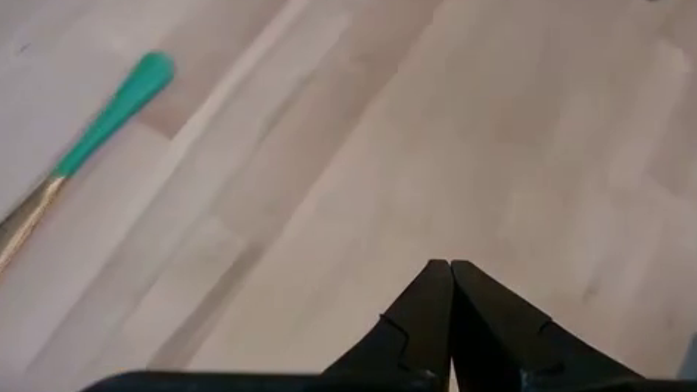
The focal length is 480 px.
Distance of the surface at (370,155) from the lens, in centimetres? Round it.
Estimated at 36cm.
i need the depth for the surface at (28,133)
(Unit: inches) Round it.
12in.
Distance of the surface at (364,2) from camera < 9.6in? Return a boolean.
false
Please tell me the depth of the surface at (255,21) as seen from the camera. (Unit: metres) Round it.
Depth: 0.35m.
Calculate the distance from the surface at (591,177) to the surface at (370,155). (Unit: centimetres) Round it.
Best guess: 20cm.
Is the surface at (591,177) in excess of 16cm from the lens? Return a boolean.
true
